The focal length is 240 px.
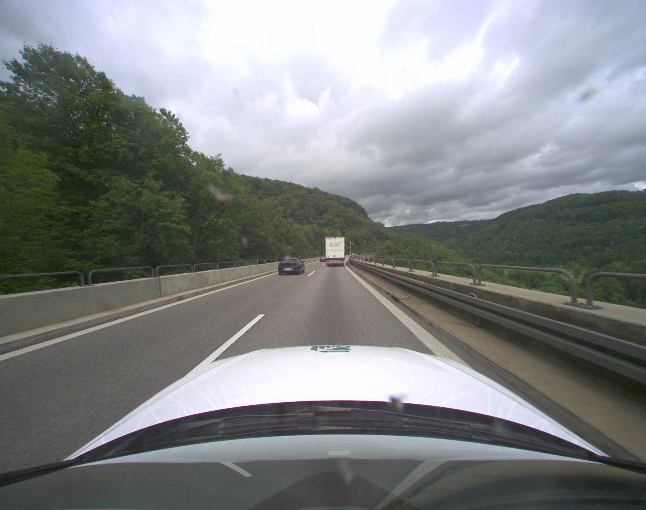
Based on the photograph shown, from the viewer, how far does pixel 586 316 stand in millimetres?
2520

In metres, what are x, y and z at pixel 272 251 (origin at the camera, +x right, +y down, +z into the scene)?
(-9.45, -0.38, 41.73)

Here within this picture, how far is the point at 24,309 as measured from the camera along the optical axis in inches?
191

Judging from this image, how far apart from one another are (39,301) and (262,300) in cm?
500

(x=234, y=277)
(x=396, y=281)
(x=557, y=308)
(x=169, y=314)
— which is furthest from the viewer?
(x=234, y=277)

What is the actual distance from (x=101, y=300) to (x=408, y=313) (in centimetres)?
807

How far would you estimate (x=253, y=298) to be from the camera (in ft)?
28.4

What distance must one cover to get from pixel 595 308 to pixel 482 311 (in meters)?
1.53

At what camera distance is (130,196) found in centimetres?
1784

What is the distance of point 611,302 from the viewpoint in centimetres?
272

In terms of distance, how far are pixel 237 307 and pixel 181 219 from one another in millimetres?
17623

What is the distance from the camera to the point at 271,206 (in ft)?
172

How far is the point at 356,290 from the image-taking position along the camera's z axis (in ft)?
32.8

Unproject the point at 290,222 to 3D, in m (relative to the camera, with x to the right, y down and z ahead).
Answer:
(-9.91, -8.48, 65.67)

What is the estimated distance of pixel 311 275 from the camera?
18.6 meters

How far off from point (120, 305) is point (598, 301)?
10.1 metres

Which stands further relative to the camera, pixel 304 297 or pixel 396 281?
pixel 396 281

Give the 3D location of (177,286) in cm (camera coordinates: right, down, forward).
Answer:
(-593, 130, 956)

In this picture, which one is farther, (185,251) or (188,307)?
(185,251)

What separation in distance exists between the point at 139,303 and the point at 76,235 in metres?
18.1

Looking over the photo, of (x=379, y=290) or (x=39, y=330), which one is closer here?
(x=39, y=330)

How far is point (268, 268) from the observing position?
23.0m

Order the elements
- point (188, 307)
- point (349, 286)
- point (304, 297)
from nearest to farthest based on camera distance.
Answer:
1. point (188, 307)
2. point (304, 297)
3. point (349, 286)
